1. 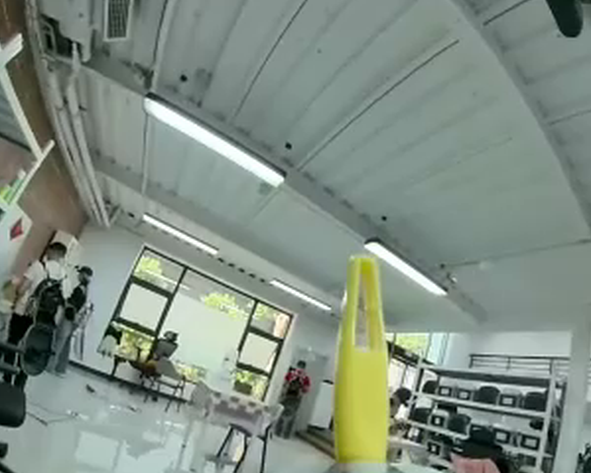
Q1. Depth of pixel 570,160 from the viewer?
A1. Looks like 155 centimeters.

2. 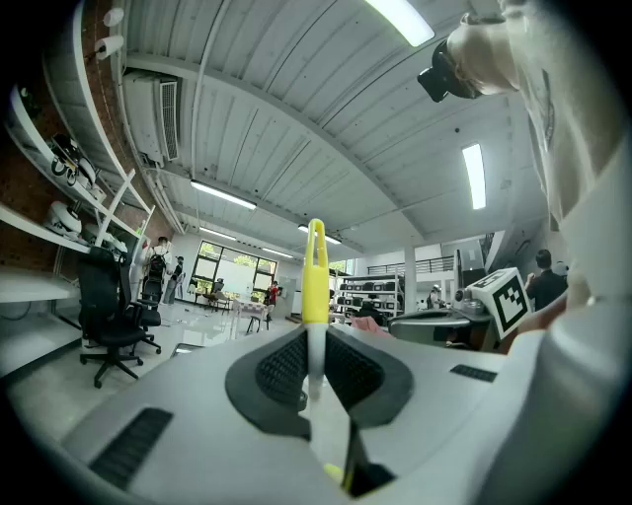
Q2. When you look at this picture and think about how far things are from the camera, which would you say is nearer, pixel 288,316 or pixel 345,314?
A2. Pixel 345,314 is in front.

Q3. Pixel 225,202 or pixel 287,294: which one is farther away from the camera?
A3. Pixel 287,294 is the farther one.

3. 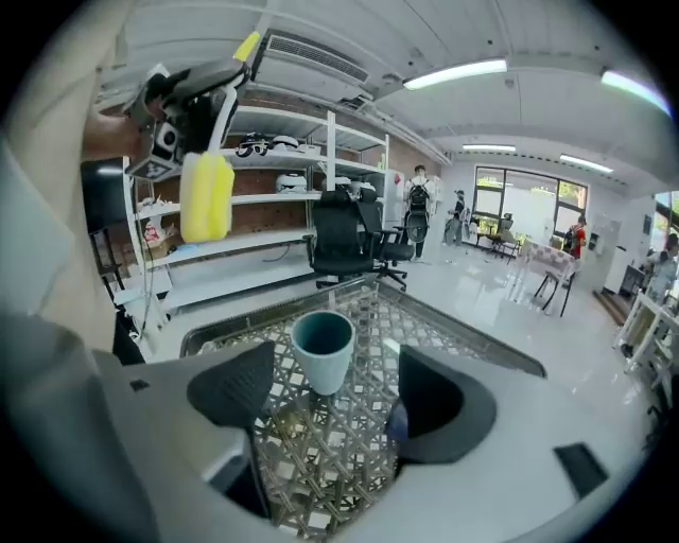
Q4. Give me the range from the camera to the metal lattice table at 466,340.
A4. It's about 32 centimeters away.

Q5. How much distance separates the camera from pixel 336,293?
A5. 52 centimeters, roughly.

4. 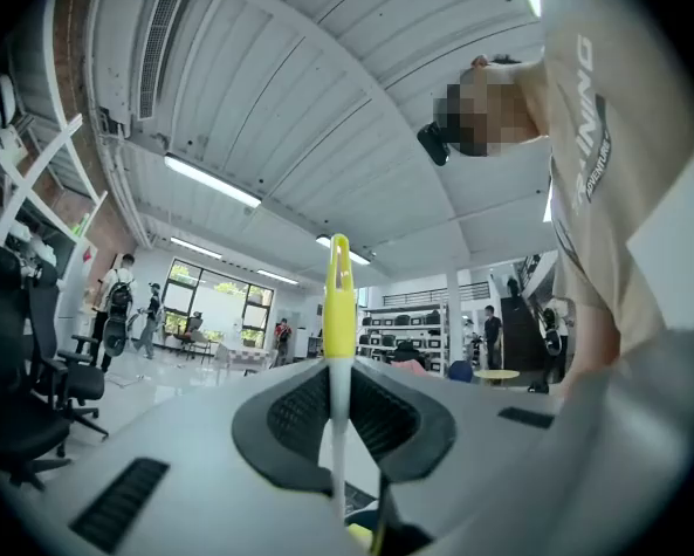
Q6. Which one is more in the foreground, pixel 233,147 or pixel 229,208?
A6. The nearer one is pixel 233,147.

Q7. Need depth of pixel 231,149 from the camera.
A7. That's 151 centimeters.

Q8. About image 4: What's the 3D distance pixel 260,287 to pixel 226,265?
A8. 135 centimeters or so.

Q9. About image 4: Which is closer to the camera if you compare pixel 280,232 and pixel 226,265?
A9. Pixel 280,232 is closer to the camera.

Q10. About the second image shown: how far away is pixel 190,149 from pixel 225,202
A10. They're about 156 centimeters apart.

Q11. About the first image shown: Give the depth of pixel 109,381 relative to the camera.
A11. 469 centimeters.

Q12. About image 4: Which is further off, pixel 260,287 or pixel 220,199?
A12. Pixel 260,287 is farther.

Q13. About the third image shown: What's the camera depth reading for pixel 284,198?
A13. Close to 150 centimeters.

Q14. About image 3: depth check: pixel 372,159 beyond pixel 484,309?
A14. Yes.

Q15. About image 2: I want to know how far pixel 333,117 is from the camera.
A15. Around 131 centimeters.

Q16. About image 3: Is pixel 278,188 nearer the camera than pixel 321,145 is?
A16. Yes.

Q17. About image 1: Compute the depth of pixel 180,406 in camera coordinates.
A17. That's 463 centimeters.

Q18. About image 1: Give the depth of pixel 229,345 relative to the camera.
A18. Approximately 583 centimeters.

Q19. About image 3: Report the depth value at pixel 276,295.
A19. 167 centimeters or so.

